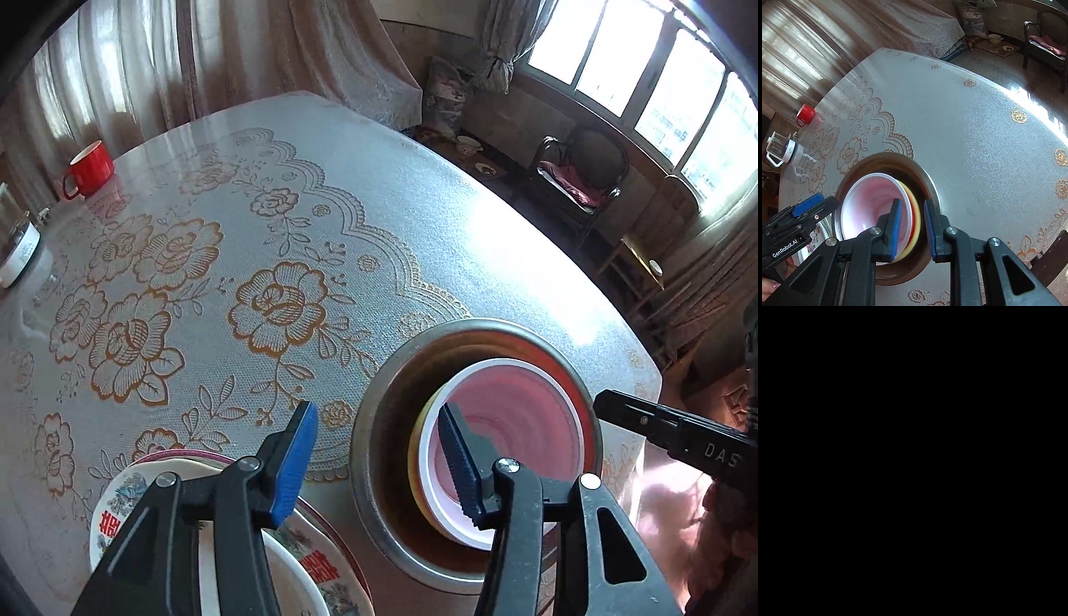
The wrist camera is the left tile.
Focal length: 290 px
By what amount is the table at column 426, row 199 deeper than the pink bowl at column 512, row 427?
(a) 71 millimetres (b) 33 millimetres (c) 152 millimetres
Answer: (c) 152 millimetres
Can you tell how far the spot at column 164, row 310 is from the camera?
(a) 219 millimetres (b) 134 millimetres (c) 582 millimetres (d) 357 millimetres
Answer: (a) 219 millimetres
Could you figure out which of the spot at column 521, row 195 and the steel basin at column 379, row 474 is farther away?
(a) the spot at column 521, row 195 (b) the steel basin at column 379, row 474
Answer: (a) the spot at column 521, row 195
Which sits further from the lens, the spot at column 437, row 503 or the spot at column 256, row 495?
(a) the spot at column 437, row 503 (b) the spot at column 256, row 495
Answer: (a) the spot at column 437, row 503
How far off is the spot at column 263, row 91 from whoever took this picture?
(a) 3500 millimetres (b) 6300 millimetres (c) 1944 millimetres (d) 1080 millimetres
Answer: (d) 1080 millimetres
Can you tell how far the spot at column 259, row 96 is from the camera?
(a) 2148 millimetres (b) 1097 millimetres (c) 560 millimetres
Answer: (b) 1097 millimetres
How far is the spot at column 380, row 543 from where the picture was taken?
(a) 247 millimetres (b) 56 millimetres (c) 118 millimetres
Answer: (c) 118 millimetres
